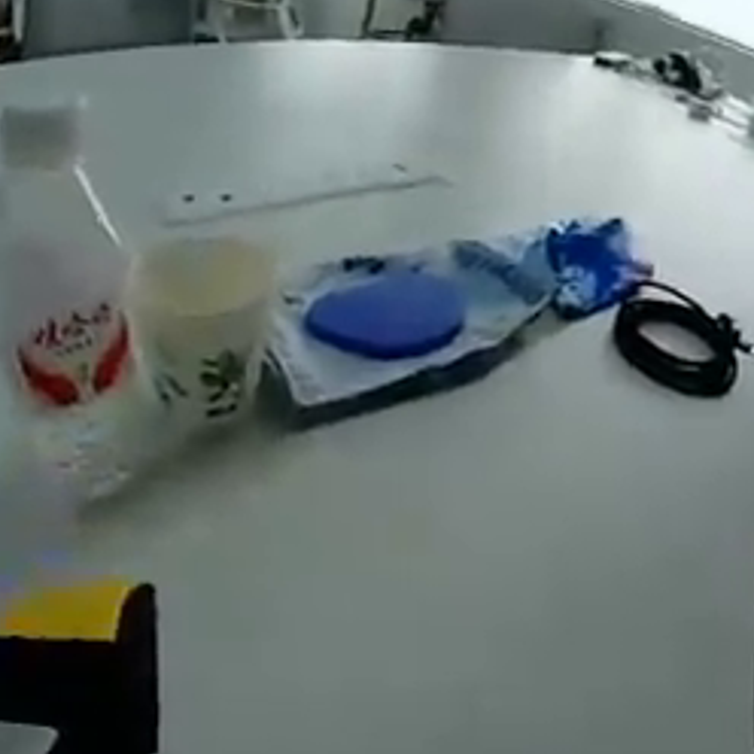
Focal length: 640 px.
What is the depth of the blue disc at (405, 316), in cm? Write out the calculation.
Physical size ≈ 10.2 cm
Edges: (305, 316), (463, 316)
Size in pixels = 463 - 305 = 158 px
Depth = focal length · physical size / size in pixels = 640 · 10.2 / 158 = 41.3 cm
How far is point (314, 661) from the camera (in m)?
0.218
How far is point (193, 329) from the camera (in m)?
0.257
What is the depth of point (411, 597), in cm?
25.4
